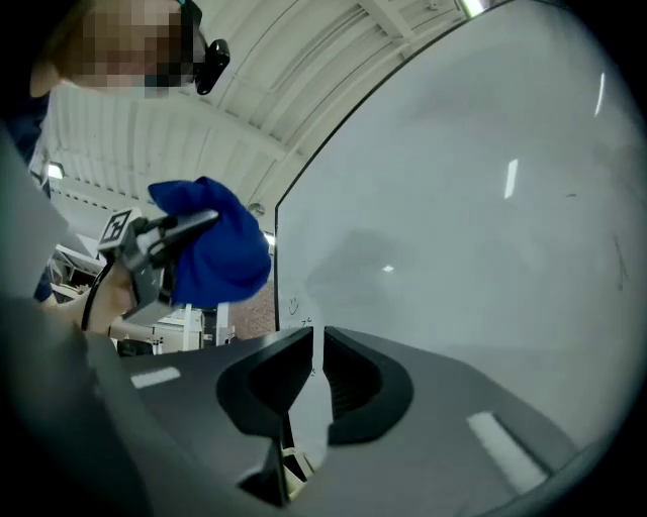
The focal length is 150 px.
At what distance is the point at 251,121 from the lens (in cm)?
105.9

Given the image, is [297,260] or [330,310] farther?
[297,260]

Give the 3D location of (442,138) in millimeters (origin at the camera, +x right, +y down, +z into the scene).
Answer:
(216, -207, 185)

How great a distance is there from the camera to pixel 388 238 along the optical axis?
238 mm

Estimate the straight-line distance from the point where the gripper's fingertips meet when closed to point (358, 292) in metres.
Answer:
0.167

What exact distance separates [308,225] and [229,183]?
163.9 cm

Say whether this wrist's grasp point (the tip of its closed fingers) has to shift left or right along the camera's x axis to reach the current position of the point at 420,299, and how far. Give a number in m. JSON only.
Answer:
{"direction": "right", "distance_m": 0.141}

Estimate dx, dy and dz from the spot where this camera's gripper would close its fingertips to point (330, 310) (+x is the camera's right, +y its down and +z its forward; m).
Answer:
(0.029, 0.053, 0.184)

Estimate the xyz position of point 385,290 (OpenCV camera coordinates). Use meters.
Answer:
(0.102, 0.052, 0.220)

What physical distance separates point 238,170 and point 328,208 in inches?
61.91

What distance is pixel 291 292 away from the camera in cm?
41.1

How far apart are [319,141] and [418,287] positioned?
5.383ft

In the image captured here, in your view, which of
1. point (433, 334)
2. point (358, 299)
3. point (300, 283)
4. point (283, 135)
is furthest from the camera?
point (283, 135)

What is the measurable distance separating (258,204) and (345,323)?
75.52 inches

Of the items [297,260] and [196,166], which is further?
[196,166]

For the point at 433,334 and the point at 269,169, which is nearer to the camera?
the point at 433,334

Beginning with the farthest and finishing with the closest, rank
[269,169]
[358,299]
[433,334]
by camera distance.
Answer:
[269,169], [358,299], [433,334]

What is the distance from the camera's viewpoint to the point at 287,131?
3.860 feet

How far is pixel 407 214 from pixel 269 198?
6.116 feet

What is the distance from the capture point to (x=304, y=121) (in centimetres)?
112.6

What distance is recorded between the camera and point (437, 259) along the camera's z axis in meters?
0.174

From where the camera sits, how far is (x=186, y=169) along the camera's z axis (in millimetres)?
1220

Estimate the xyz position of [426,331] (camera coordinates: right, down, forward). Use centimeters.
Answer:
(13.2, 9.3, 15.5)

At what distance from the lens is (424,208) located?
20.2 cm

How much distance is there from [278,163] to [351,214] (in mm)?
1507

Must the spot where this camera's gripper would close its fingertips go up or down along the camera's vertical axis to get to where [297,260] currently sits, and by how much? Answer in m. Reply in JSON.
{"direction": "up", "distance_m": 0.043}

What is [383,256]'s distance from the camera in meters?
0.238
